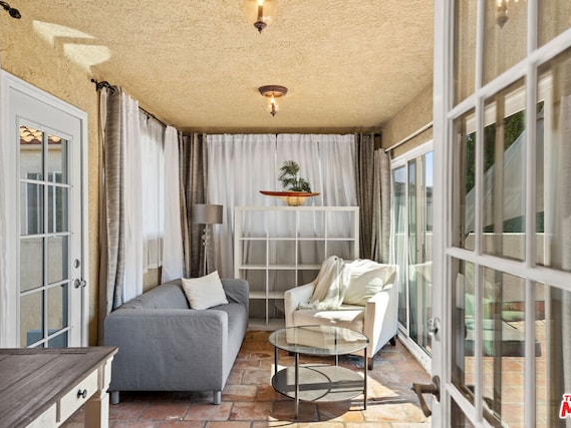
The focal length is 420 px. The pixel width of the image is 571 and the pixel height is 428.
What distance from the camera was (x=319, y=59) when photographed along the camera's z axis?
3.04m

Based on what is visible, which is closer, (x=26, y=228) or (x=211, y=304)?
(x=26, y=228)

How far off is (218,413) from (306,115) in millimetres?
3209

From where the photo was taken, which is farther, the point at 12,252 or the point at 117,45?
the point at 117,45

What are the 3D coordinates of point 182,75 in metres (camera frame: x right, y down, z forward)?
(-0.83, -1.12, 3.40)

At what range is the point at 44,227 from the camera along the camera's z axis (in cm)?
269

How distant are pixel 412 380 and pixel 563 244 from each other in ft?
10.5

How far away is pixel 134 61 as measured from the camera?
10.1ft

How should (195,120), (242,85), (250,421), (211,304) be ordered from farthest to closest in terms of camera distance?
1. (195,120)
2. (211,304)
3. (242,85)
4. (250,421)

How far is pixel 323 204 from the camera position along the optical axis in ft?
17.9

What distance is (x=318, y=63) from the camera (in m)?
3.12

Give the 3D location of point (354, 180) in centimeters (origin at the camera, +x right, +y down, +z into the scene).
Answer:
(90, -43, 543)

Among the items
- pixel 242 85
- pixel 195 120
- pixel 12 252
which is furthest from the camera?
pixel 195 120

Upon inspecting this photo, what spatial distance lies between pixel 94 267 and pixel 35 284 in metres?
0.71

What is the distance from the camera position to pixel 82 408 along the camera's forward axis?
2.88 meters

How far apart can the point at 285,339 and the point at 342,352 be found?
483 millimetres

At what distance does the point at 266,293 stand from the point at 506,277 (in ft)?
14.5

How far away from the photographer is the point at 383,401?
311 cm

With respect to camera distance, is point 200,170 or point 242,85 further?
point 200,170

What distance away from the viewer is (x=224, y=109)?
4538mm

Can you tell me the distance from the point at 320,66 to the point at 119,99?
1.67m

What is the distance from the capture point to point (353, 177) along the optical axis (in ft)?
17.8

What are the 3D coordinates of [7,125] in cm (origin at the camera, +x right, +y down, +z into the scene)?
(-153, -49, 232)
